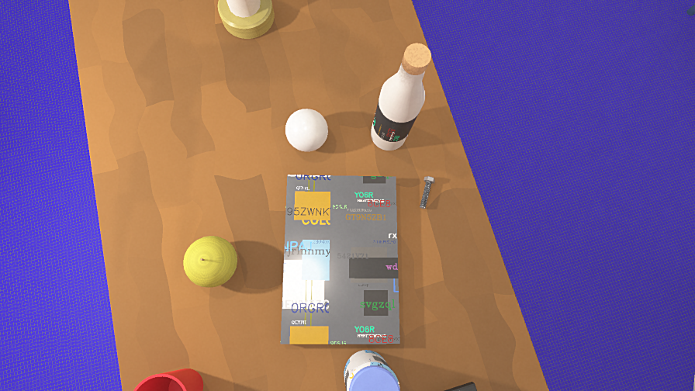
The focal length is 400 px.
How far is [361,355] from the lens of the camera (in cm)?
54.2

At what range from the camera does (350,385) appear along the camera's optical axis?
18.28 inches

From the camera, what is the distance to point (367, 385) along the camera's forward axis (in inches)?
18.25

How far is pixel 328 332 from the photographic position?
569 millimetres

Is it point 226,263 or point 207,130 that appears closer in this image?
point 226,263

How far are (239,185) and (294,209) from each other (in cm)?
10.3

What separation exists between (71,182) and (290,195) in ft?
3.249

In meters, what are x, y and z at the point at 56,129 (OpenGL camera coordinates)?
(-0.932, 0.210, -1.271)

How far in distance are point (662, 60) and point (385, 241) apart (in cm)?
145.5

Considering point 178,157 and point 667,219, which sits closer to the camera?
point 178,157

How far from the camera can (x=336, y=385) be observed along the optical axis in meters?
0.574

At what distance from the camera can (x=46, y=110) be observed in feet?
4.213

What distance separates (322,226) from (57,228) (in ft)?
3.389

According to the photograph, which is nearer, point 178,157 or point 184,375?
point 184,375

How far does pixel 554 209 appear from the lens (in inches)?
50.29

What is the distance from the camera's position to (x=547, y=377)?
116.1cm

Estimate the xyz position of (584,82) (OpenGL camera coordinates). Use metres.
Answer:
(0.827, 0.394, -1.386)
